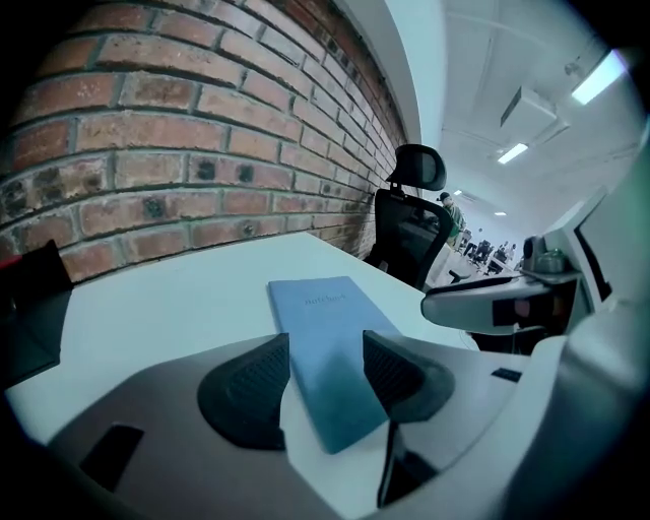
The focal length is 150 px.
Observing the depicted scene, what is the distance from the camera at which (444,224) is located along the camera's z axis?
49.4 cm

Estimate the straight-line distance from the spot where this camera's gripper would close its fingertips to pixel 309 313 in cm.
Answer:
9.7

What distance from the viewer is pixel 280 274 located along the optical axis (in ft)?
0.850

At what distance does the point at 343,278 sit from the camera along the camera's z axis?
29.8 centimetres

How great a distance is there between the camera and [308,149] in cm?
35.0

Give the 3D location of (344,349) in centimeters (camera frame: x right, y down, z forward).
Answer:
(2.0, 10.7, 16.3)

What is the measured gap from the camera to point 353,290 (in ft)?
0.889

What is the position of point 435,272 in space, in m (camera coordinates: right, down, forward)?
(1.087, 0.143, 1.362)

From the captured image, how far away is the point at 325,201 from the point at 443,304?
0.486 meters

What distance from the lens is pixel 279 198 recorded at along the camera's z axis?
0.357 metres

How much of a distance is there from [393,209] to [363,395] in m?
0.764

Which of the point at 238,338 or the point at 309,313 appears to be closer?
the point at 238,338

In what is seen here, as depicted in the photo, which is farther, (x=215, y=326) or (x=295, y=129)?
(x=295, y=129)

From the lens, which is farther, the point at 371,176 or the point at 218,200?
the point at 371,176

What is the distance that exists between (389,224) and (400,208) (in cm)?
13.3

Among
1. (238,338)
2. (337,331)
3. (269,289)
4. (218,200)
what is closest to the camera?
(238,338)

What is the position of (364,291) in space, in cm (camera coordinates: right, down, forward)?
(6.9, 6.3, 27.9)

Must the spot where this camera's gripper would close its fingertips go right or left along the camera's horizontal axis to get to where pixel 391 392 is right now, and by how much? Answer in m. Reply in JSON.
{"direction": "right", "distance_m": 0.024}

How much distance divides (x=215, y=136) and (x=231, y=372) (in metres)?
0.316

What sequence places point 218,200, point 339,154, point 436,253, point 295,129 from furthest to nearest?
point 436,253
point 339,154
point 295,129
point 218,200

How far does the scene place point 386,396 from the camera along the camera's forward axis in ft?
0.202

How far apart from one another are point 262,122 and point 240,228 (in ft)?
0.728

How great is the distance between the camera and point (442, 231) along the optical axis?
1.670ft

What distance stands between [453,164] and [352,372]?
200.55 inches

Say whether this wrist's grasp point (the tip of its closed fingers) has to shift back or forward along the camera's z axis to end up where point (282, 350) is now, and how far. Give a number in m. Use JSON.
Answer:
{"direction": "back", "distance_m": 0.027}

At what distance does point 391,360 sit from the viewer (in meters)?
0.061

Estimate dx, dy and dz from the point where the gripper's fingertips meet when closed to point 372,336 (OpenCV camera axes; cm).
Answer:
(2.0, -0.5, -2.3)
